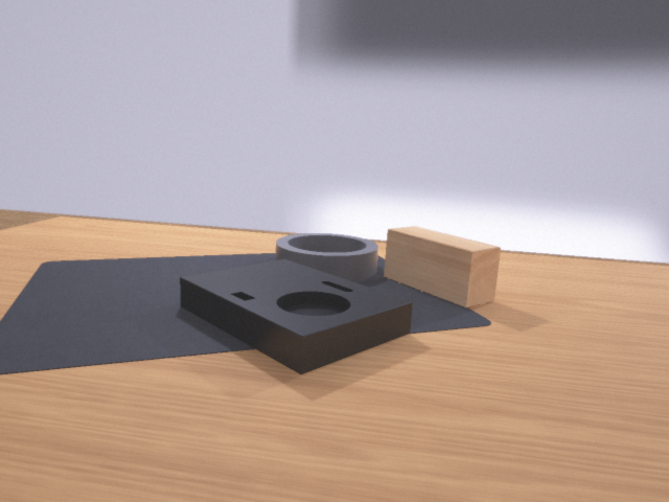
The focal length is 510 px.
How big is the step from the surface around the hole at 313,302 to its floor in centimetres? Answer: 0.9 cm.
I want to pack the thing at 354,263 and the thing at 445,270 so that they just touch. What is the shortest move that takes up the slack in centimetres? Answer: 1.0 cm.
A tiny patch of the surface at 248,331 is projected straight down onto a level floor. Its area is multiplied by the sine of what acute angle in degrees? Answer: 0 degrees.
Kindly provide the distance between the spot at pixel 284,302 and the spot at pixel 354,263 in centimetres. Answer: 12.5 cm.
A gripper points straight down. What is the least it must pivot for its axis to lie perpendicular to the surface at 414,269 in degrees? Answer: 90 degrees.
